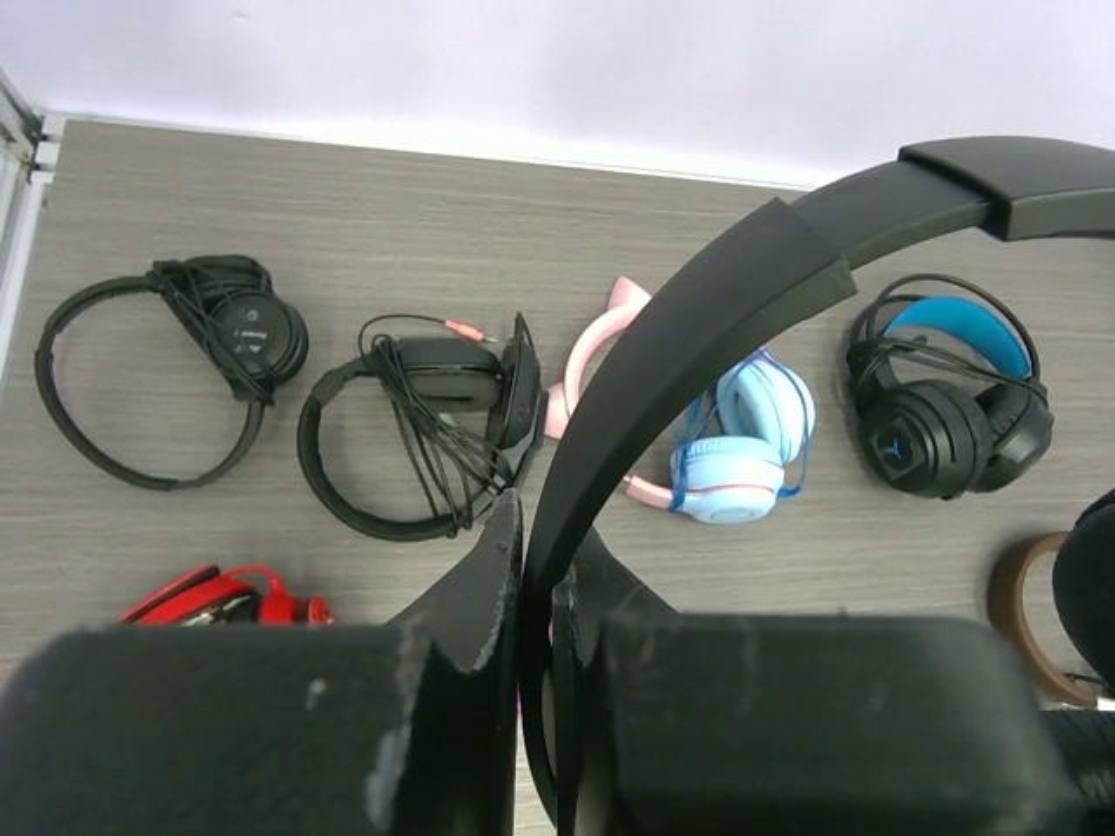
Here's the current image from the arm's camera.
If depth is the z coordinate along the optical axis, pointing away from the lens, is the depth of the headphones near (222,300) higher than that of the headband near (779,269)?
yes
A robot must reject the incorrect claim about distance to the camera. Which does it reject: the headphones is nearer or the headband is nearer?
the headphones is nearer
Would the claim that the headphones is smaller than the earcup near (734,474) be incorrect for the real objects?
yes
With only a small cloth at hand, which would be easier to cover completely, the headphones or the earcup?
the earcup
Which side of the image, right or left, is nearer to the earcup?
right
Rotate the picture 90 degrees clockwise: which edge, top or bottom, is the headphones now closer to?
top
